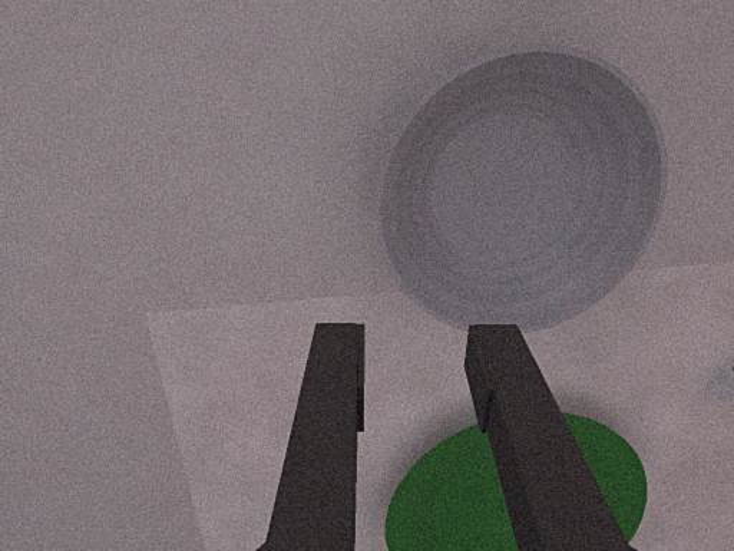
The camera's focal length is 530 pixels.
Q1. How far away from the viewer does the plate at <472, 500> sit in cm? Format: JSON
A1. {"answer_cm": 37.1}

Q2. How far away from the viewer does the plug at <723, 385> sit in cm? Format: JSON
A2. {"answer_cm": 34.3}

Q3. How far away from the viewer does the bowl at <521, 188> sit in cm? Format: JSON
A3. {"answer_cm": 28.4}

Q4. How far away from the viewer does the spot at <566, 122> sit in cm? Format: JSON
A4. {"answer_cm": 26.8}

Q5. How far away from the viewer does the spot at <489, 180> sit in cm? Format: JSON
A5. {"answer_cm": 28.1}

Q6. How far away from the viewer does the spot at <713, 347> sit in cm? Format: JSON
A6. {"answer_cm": 34.1}

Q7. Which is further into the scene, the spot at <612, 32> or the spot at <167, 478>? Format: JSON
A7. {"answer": "spot at <167, 478>"}

